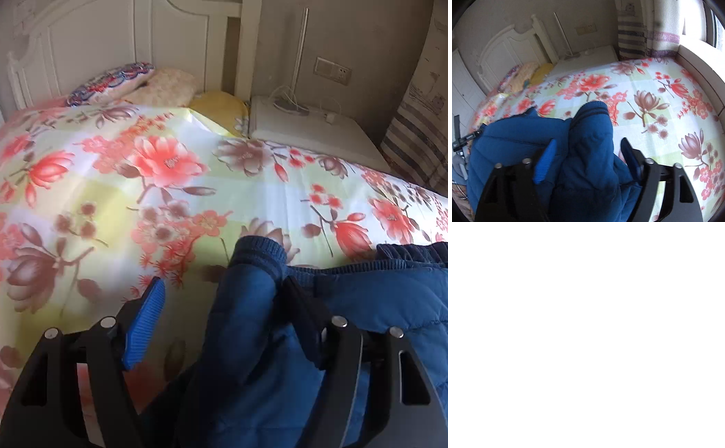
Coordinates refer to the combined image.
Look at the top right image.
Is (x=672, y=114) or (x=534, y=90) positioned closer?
(x=672, y=114)

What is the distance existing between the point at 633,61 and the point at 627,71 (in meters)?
0.057

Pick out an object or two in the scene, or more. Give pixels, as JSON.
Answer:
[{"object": "striped curtain", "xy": [648, 28]}, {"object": "window ledge", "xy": [700, 55]}]

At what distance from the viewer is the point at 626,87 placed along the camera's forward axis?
0.211 meters

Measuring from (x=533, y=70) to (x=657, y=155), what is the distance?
1.084 metres

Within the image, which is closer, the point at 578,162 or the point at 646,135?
the point at 578,162

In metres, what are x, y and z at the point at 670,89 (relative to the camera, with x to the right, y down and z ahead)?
(0.173, -0.047, 0.173)

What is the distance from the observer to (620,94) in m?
0.204

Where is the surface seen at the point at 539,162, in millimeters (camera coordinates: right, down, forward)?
(-38, 40, 71)

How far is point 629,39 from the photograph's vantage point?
48.6cm

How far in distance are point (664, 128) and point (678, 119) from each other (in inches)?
1.46

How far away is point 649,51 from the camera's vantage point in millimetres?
248

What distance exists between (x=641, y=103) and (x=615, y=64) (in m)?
0.163

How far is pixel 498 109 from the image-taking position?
0.368m

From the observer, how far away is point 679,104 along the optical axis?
145 mm

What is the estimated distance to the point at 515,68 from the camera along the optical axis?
2.661ft

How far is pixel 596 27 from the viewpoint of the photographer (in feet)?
2.265

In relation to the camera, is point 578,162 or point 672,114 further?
point 672,114
